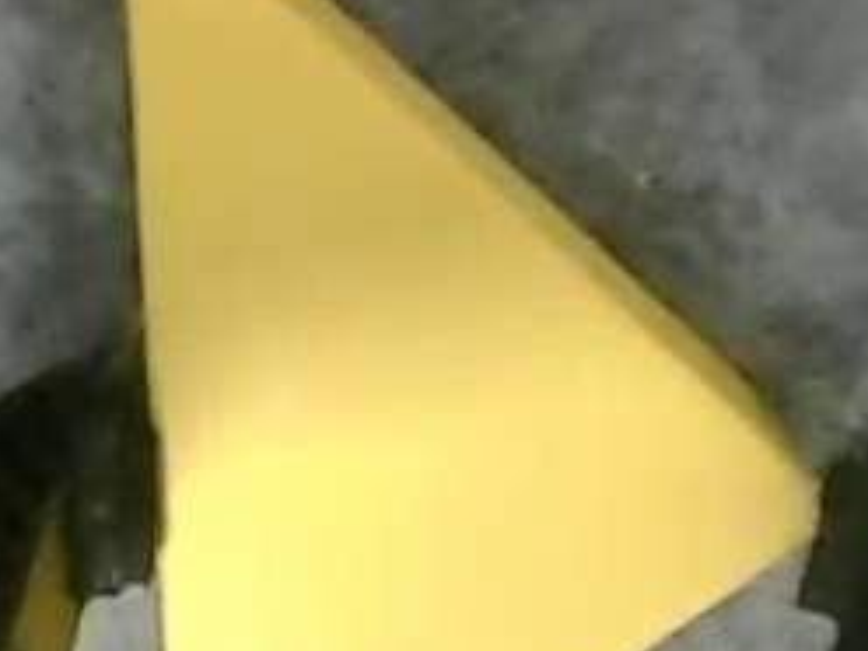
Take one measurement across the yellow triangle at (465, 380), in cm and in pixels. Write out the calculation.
Physical span ≈ 3.9 cm
Opposite edges: (156, 399), (722, 366)
Span in pixels = √((722 − 156)² + (399 − 366)²) = 567 px
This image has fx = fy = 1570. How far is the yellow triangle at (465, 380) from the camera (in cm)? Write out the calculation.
Distance from the camera = focal length × physical span ÷ span in pixels = 1570 × 3.9 ÷ 567 = 10.8 cm
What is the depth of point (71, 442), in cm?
10.9
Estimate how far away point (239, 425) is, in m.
0.110
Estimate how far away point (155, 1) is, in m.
0.097
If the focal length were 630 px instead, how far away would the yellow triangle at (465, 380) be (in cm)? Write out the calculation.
Distance from the camera = focal length × physical span ÷ span in pixels = 630 × 3.9 ÷ 567 = 4.3 cm
